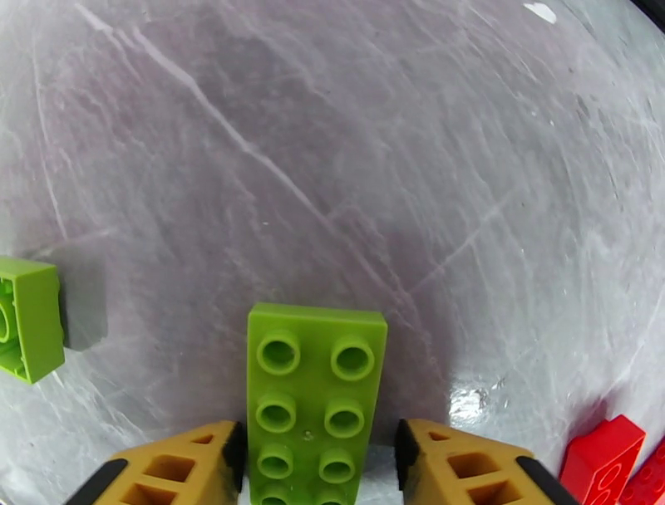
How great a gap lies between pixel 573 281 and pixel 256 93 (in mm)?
105

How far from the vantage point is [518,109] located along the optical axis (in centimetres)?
7.7

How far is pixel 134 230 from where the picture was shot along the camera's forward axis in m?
0.08

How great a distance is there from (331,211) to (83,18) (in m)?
0.11

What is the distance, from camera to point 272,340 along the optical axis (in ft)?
0.23

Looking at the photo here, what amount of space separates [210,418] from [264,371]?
0.03m

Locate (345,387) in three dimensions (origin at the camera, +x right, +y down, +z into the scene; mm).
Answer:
(5, 28, 75)

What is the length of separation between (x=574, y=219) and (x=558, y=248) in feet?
0.04

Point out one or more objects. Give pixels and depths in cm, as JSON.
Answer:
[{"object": "green brick", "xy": [317, 390], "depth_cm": 7.5}]

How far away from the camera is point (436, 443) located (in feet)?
0.23

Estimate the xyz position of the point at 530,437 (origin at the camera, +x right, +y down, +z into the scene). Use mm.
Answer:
(73, 61, 92)

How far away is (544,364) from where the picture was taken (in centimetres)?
8.8

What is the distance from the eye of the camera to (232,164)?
0.263 ft

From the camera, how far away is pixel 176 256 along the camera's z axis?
0.08 m

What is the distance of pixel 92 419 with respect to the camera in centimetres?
9.2
